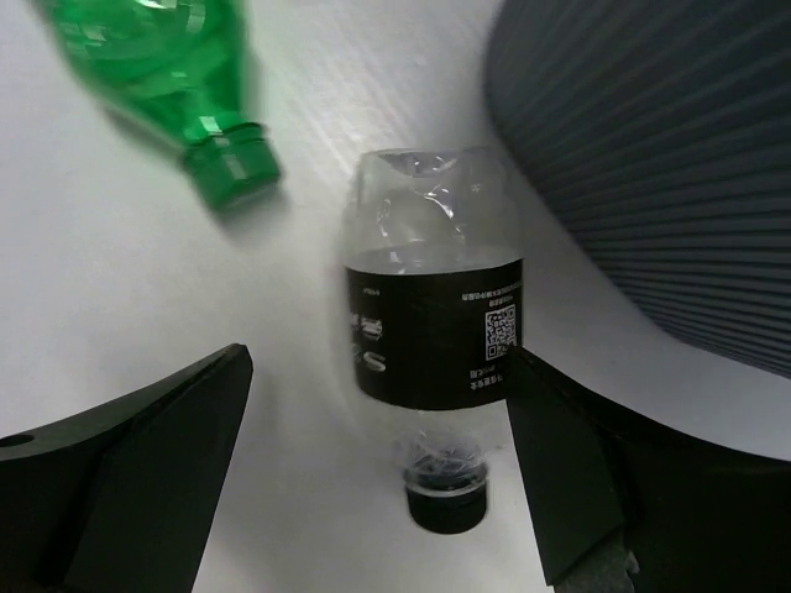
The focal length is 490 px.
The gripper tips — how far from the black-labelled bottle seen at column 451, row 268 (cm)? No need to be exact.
4
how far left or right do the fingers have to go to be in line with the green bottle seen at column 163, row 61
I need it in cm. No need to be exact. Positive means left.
7
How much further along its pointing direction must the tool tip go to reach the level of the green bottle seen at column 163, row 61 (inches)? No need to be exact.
3
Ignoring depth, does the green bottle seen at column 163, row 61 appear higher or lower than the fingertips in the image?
higher
